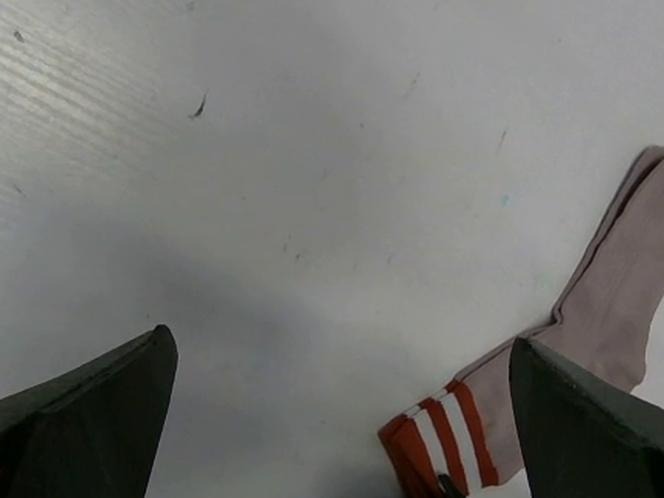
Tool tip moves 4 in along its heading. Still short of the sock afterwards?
nope
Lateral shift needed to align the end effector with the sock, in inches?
Probably 2 in to the right.
